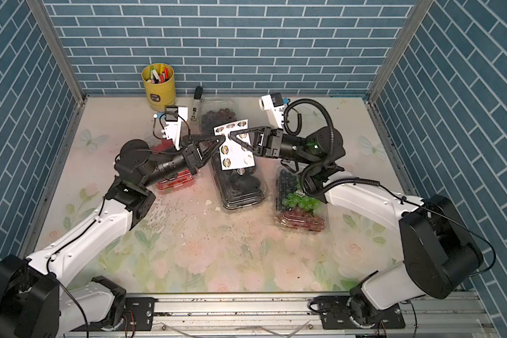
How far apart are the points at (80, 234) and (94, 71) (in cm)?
82.2
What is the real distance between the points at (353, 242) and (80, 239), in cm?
73.4
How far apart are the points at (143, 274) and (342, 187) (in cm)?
56.4
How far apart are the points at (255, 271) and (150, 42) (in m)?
0.806
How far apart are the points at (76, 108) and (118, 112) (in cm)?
20.6
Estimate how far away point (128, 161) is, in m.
0.565
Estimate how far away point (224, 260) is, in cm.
83.9
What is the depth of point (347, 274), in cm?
82.1
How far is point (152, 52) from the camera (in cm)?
111.4
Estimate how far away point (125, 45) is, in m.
1.093
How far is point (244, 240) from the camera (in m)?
0.875
